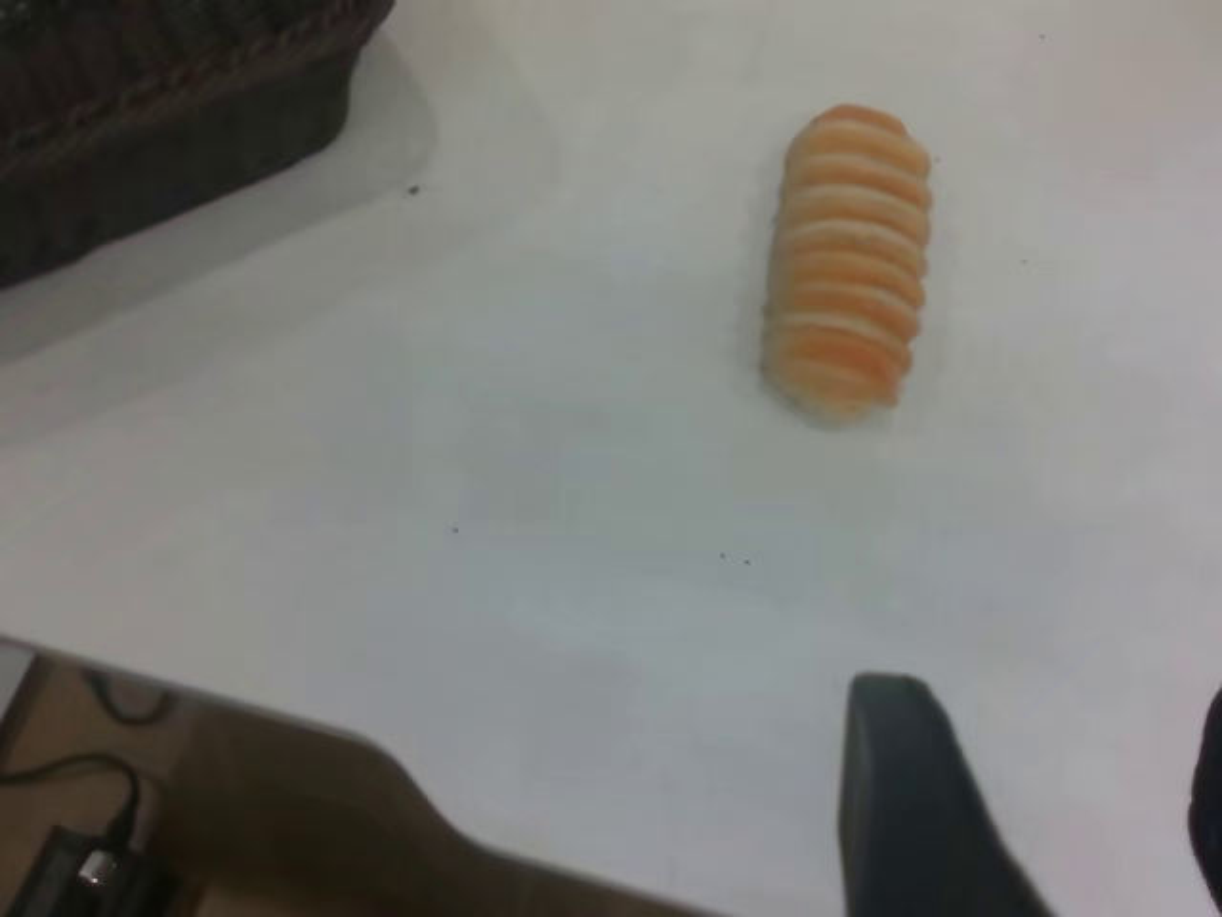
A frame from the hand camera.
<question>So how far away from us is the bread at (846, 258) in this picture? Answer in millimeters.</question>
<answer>Roughly 462 millimeters from the viewpoint.</answer>
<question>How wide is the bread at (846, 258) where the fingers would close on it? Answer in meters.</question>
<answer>About 0.062 meters.</answer>
